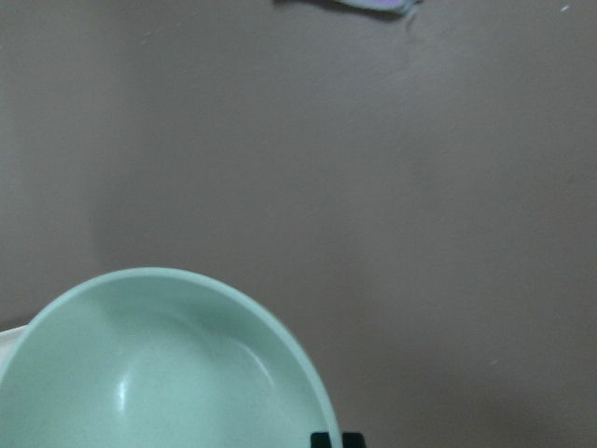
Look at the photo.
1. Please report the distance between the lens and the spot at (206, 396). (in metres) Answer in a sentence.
Seen from the camera, the spot at (206, 396) lies at a depth of 0.200 m.
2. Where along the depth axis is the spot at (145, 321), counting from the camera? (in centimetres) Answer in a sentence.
The spot at (145, 321) has a depth from the camera of 20.5 cm.
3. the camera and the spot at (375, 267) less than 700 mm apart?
Yes.
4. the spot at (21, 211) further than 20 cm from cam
Yes.
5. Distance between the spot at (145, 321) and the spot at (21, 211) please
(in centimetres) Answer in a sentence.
The estimated distance from the spot at (21, 211) to the spot at (145, 321) is 24.7 cm.
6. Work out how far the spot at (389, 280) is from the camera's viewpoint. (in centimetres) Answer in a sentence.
From where the picture was taken, the spot at (389, 280) is about 31.5 cm away.
